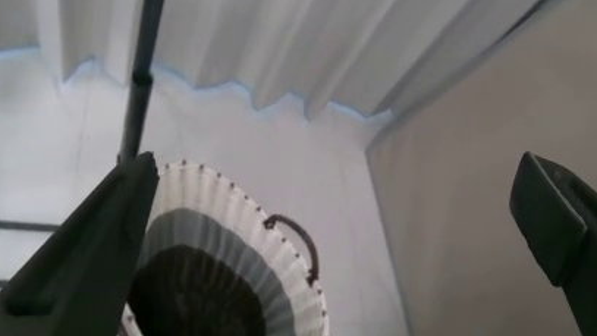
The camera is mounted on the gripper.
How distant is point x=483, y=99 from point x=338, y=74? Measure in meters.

0.43

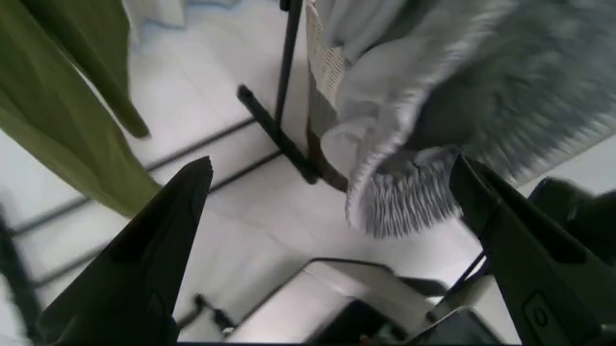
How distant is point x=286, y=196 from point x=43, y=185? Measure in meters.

0.62

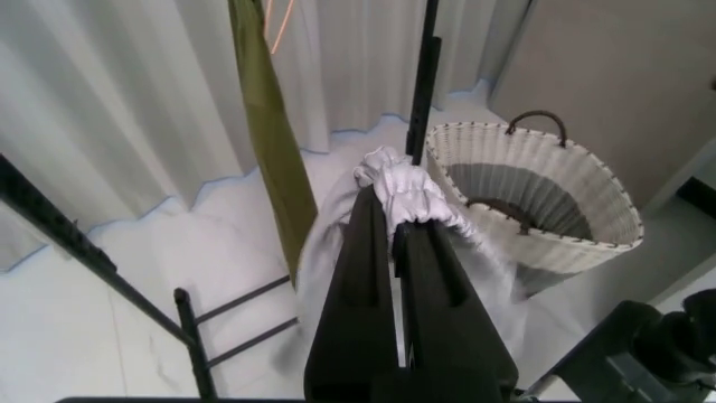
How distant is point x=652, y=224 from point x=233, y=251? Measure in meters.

1.50

